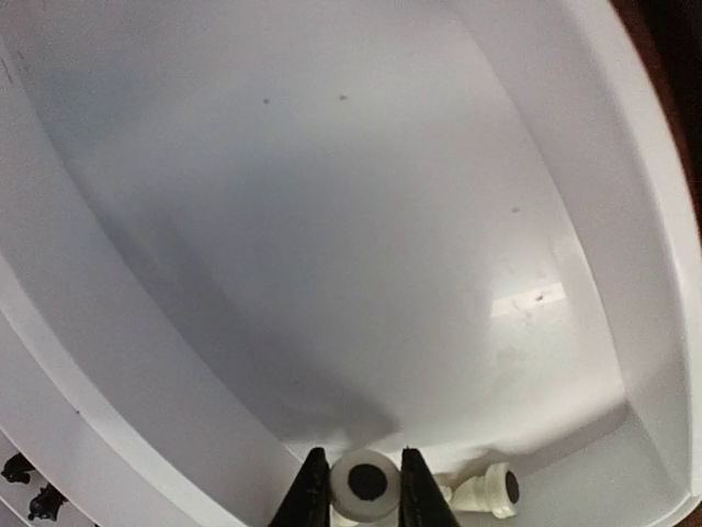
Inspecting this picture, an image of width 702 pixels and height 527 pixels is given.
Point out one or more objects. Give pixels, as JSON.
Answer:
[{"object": "divider", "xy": [122, 363]}]

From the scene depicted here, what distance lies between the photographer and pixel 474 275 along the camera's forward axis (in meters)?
0.078

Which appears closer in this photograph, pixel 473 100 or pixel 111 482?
pixel 473 100

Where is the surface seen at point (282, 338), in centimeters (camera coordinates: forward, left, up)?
(8.8, 1.9, -1.6)

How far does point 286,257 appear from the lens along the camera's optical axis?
0.261 ft

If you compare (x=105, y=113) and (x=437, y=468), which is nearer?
(x=105, y=113)

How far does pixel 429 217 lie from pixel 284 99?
3.8 cm

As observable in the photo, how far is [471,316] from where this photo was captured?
0.081m

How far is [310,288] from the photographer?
3.22 inches

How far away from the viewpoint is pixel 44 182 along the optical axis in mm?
67

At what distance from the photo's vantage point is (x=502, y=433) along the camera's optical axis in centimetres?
9.4

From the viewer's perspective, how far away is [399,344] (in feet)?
0.280

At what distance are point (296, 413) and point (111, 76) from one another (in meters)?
0.100

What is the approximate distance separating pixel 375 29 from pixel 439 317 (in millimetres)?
63

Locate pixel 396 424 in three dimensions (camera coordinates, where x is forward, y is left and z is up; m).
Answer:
(0.095, -0.010, -0.041)

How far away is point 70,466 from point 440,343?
5.27 inches

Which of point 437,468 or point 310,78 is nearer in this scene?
point 310,78

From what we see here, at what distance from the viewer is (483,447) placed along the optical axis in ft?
0.316
